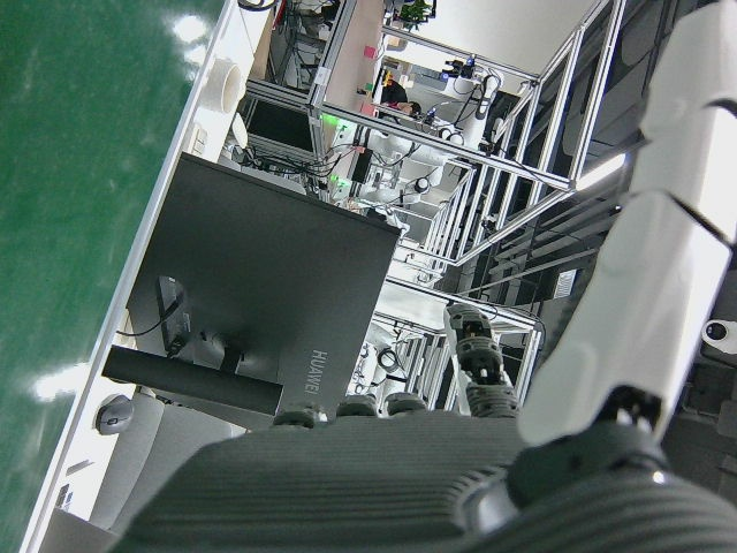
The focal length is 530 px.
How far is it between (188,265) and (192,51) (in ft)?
1.33

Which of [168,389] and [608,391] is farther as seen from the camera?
[168,389]

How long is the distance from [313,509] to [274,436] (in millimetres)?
18

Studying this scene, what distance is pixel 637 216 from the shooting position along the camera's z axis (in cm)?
9.0

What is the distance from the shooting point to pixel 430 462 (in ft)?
0.38

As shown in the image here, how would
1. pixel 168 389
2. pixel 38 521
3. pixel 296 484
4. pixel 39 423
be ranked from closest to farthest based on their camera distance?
pixel 296 484 < pixel 39 423 < pixel 38 521 < pixel 168 389

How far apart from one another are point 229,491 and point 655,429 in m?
0.07

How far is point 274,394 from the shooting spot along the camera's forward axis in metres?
0.66

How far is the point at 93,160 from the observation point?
0.20 meters

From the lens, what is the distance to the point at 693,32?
99mm

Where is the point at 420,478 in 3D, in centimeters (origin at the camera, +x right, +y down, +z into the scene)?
(1.0, 4.1, 11.0)

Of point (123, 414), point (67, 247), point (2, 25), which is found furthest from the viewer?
point (123, 414)

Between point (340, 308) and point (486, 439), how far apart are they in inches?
19.87

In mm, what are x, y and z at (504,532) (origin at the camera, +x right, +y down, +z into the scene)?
(18, 33, 69)

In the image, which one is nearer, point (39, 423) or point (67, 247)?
point (67, 247)

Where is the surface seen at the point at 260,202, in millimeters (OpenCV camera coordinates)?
(-109, -78, 534)

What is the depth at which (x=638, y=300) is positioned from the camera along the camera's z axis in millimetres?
83

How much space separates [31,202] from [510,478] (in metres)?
0.16

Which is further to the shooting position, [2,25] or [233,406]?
[233,406]

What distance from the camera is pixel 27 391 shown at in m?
0.20

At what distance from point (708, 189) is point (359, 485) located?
75 millimetres

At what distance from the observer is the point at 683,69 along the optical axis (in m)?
0.10

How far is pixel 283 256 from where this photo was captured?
57.2 centimetres
